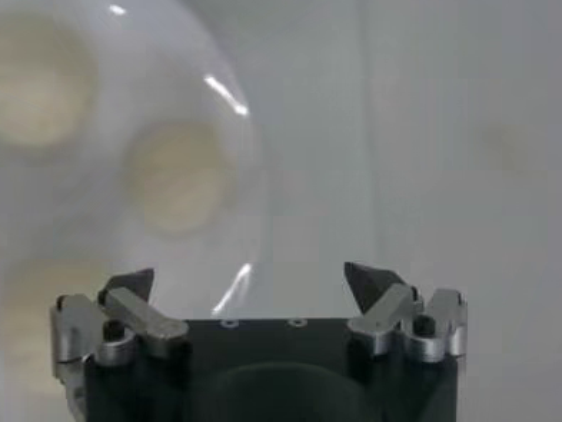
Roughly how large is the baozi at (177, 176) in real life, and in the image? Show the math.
Physical span: about 8.1 cm
Opposite edges: (160, 128), (196, 228)
Span in the image = sqrt((196 - 160)^2 + (228 - 128)^2) = 106 px
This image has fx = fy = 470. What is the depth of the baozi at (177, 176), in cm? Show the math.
Distance = focal length * physical span / span in the image = 470 * 8.1 / 106 = 35.9 cm
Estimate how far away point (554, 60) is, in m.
0.410
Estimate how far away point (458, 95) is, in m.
0.472
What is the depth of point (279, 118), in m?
0.443
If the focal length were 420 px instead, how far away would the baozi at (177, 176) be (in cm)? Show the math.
Distance = focal length * physical span / span in the image = 420 * 8.1 / 106 = 32.1 cm
